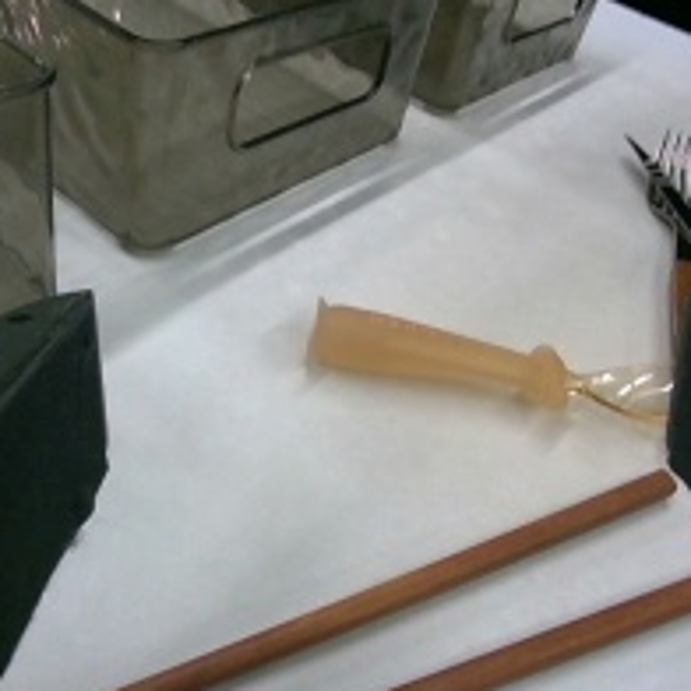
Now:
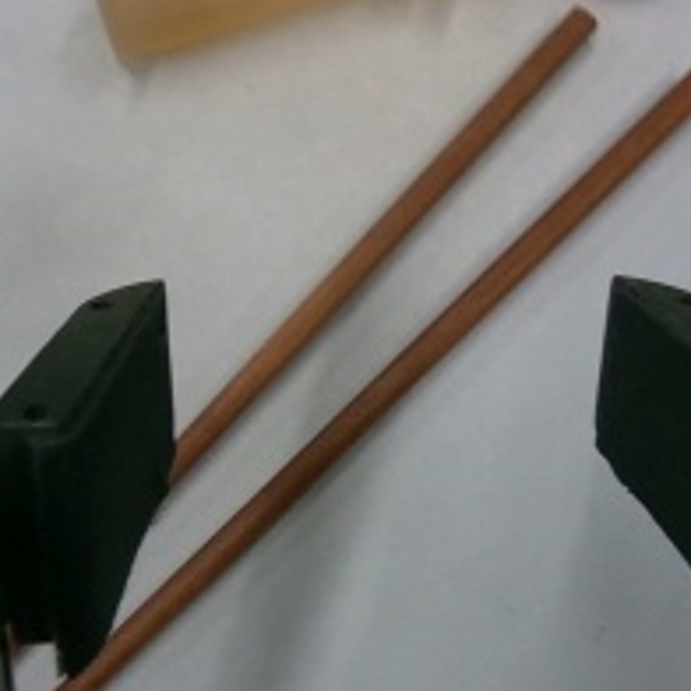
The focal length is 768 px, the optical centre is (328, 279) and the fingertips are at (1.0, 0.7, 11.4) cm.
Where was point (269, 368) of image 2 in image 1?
[332, 623]
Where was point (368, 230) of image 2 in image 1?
[450, 558]
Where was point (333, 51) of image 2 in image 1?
[464, 420]
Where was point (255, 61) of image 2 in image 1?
[404, 401]
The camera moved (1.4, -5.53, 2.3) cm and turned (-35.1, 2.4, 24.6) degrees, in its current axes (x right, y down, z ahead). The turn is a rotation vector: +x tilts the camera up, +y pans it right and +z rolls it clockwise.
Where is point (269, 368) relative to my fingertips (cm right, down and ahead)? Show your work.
In image 1: (332, 623)
Lens distortion: small
Without the rotation = (332, 623) rotated by (35.1, -2.4, -24.6) degrees = (336, 120)
Parallax in y = 120 - 368 = -248 px
Pixels from centre = 120 - 279 = -159 px
Depth = (focal length * move down - pixels from centre * move ahead) / parallax = (768 * (-5.53) - (-159) * 2.3) / (-248) = (-4247.04 - (-365.7)) / (-248) = -3881.34 / (-248) = 15.7 cm
Right of the camera = (x - centre x) * depth / focal length = (269 - 328) * 15.7 / 768 = -1.2 cm
Down from the camera = (y - centre y) * depth / focal length = (368 - 279) * 15.7 / 768 = 1.8 cm
From the fingertips = (right, down, depth) - fingertips = (-1.2, 1.8, 15.7) - (1.0, 0.7, 11.4) = (-2.2, 1.1, 4.3) cm
Would the fingertips close on that exact spot? no
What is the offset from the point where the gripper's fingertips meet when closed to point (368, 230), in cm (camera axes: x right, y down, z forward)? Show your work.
In image 1: (450, 558)
Lens distortion: small
Without the rotation = (450, 558) rotated by (35.1, -2.4, -24.6) degrees = (418, 16)
Parallax in y = 16 - 230 = -214 px
Pixels from centre = 16 - 279 = -263 px
Depth = (focal length * move down - pixels from centre * move ahead) / parallax = (768 * (-5.53) - (-263) * 2.3) / (-214) = (-4247.04 - (-604.9)) / (-214) = -3642.14 / (-214) = 17.0 cm
Right of the camera = (x - centre x) * depth / focal length = (368 - 328) * 17.0 / 768 = 0.9 cm
Down from the camera = (y - centre y) * depth / focal length = (230 - 279) * 17.0 / 768 = -1.1 cm
From the fingertips = (right, down, depth) - fingertips = (0.9, -1.1, 17.0) - (1.0, 0.7, 11.4) = (-0.1, -1.8, 5.6) cm
Would the fingertips close on that exact spot? no
